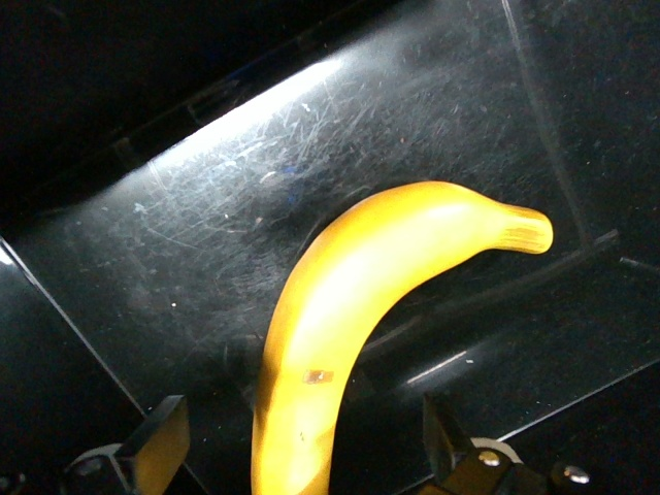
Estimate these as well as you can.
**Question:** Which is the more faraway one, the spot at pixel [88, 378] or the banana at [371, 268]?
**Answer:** the spot at pixel [88, 378]

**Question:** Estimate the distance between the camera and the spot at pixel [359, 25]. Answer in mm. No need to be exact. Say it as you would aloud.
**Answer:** one hundred fifty-seven millimetres

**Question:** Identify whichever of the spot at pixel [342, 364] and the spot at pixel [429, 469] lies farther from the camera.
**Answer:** the spot at pixel [429, 469]

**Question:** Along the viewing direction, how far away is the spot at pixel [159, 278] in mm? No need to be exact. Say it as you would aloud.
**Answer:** one hundred seventy-five millimetres

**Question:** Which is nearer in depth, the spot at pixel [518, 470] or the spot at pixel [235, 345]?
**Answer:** the spot at pixel [518, 470]

